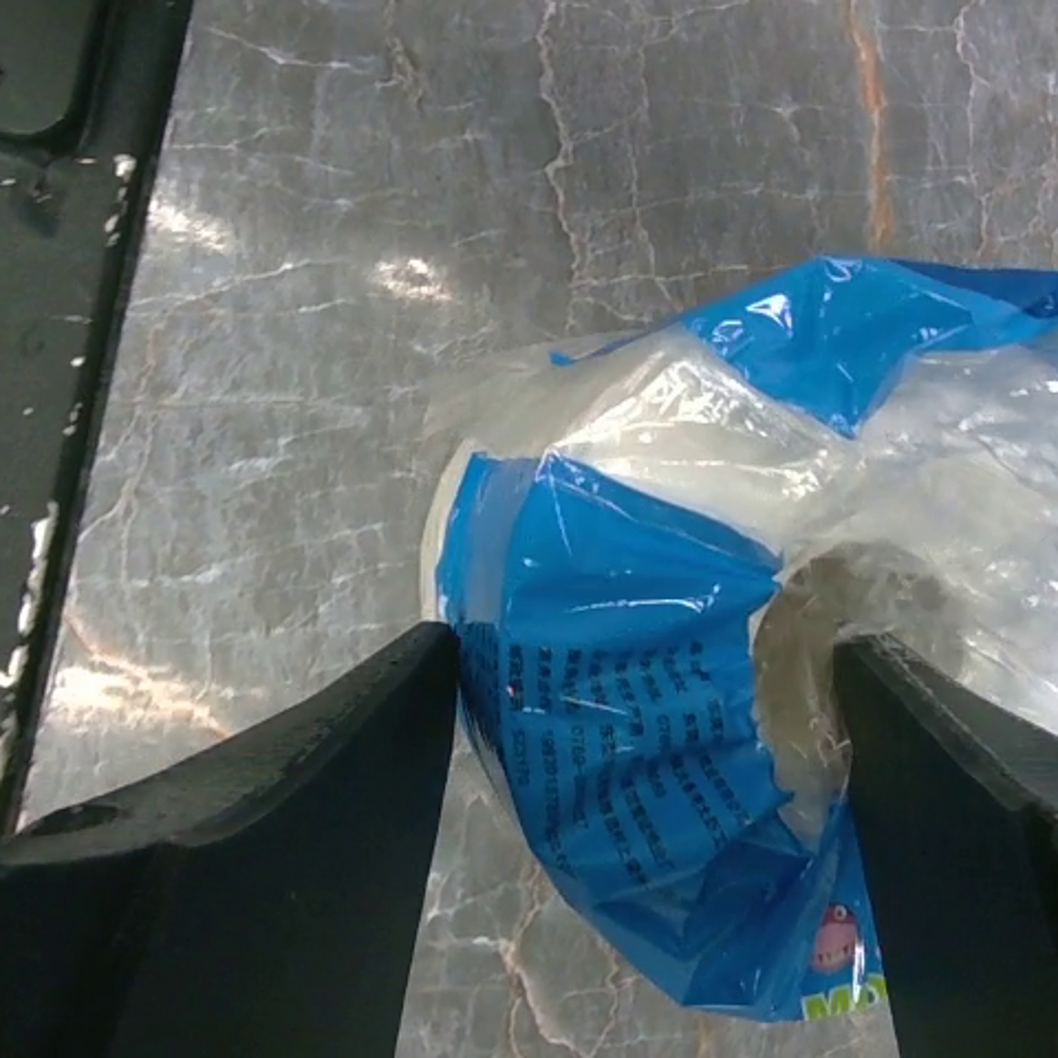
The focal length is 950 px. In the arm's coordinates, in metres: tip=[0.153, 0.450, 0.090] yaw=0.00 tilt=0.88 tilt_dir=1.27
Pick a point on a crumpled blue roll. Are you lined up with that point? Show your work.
Crumpled blue roll: pixel (671, 662)
Going straight down, the gripper lands at: (644, 641)
Offset right in the image ≈ -0.005 m, after correcting for the viewing angle (in raw pixels, the point is right of the landing spot)
Offset up in the image ≈ 0.002 m
Image right, in the arm's axes = (cos(yaw), sin(yaw)) = (cos(0.00), sin(0.00)) = (1.000, 0.000)
Image up, in the arm's axes = (-sin(yaw), cos(yaw)) = (0.000, 1.000)
Move = offset right × image right + offset up × image up = -0.005 × (1.000, 0.000) + 0.002 × (0.000, 1.000) = (-0.005, 0.002) m
New position = tip + move = (0.153, 0.450) + (-0.005, 0.002) = (0.148, 0.452) m
Distance to move = √((-0.005)² + 0.002²) = 0.005 m
Lined up (within 0.02 m)? 0.005 < 0.02, so yes
